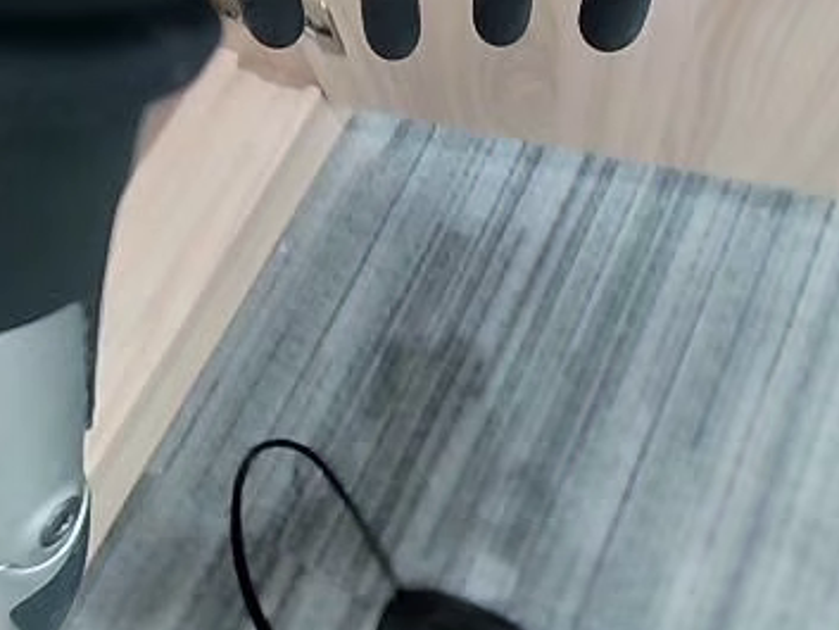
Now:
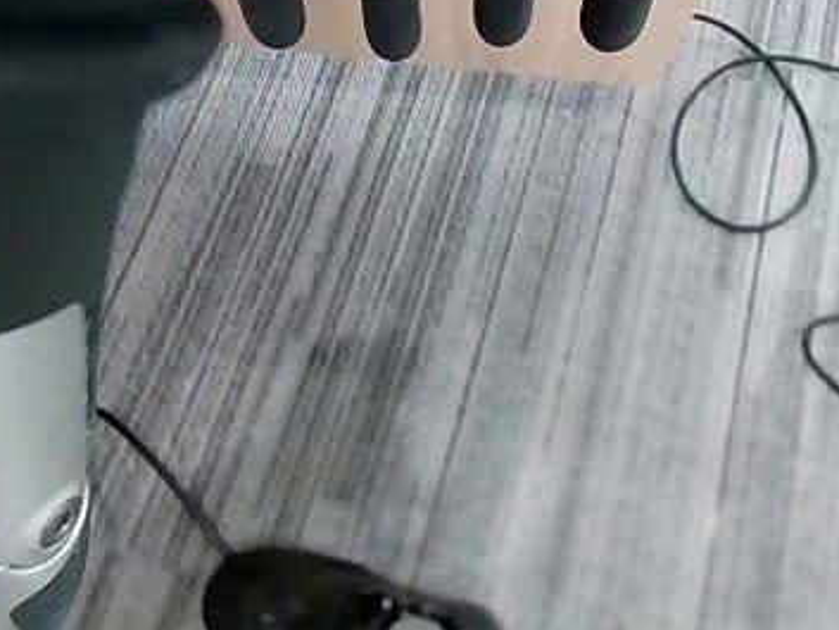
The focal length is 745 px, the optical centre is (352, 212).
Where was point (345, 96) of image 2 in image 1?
[542, 175]
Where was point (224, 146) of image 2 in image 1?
[428, 212]
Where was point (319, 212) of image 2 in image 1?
[508, 283]
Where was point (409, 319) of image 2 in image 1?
[583, 398]
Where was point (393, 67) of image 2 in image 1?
[588, 151]
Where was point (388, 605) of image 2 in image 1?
out of view
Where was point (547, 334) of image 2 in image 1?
[722, 434]
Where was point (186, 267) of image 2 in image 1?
[379, 319]
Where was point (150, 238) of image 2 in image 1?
[350, 289]
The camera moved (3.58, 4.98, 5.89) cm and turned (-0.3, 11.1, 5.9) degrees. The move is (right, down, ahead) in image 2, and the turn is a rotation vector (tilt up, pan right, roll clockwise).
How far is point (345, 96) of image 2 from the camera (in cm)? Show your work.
In image 1: (542, 175)
Lens distortion: small
With the camera's turn undone = (542, 175) rotated by (0.3, -11.1, -5.9) degrees = (389, 161)
Disparity in y = 161 - 96 = 65 px
Pixels from centre = 161 - 212 = -51 px
Depth = (focal length · move down - pixels from centre · move ahead) / disparity = (745 · 4.98 - (-51) · 5.89) / 65 = (3710.1 - (-300.39)) / 65 = 4010.49 / 65 = 61.7 cm
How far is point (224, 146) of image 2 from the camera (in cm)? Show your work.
In image 1: (428, 212)
Lens distortion: small
With the camera's turn undone = (428, 212) rotated by (0.3, -11.1, -5.9) degrees = (283, 208)
Disparity in y = 208 - 146 = 62 px
Pixels from centre = 208 - 212 = -4 px
Depth = (focal length · move down - pixels from centre · move ahead) / disparity = (745 · 4.98 - (-4) · 5.89) / 62 = (3710.1 - (-23.56)) / 62 = 3733.66 / 62 = 60.2 cm
